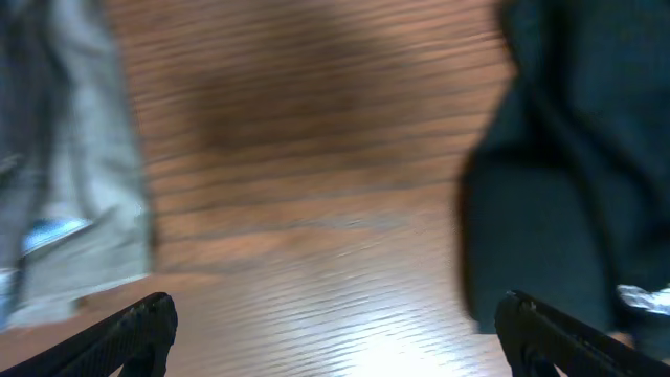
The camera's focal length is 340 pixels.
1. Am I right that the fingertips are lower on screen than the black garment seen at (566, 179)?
yep
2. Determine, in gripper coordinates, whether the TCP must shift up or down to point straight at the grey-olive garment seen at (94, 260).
down
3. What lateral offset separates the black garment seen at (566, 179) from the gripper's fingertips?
right: 13.1 cm
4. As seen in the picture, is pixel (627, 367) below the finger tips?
yep
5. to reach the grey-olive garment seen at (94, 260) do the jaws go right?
nope
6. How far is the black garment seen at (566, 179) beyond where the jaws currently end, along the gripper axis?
roughly 10.4 cm
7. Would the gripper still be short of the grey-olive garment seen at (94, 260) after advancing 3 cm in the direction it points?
yep
